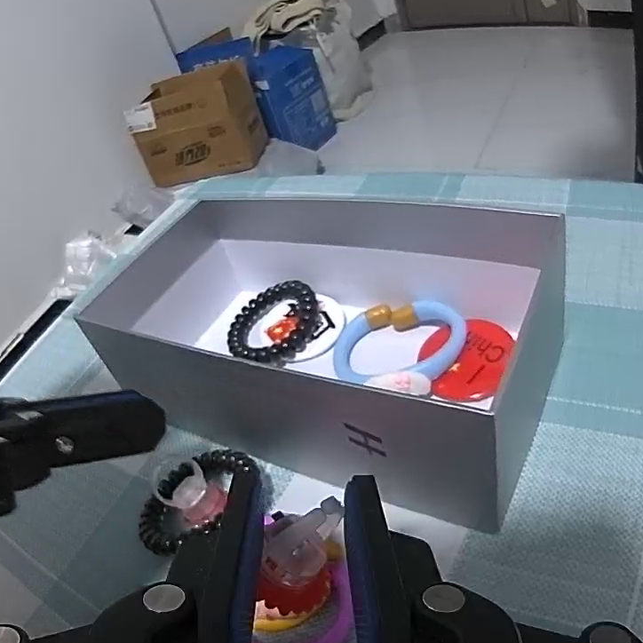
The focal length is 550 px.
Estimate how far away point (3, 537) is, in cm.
22.1
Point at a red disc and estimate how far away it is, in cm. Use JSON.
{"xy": [476, 376], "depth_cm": 20.7}
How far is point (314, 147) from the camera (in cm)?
142.4
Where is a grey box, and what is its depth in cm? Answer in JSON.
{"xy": [447, 460], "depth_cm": 14.8}
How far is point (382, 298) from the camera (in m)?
0.25
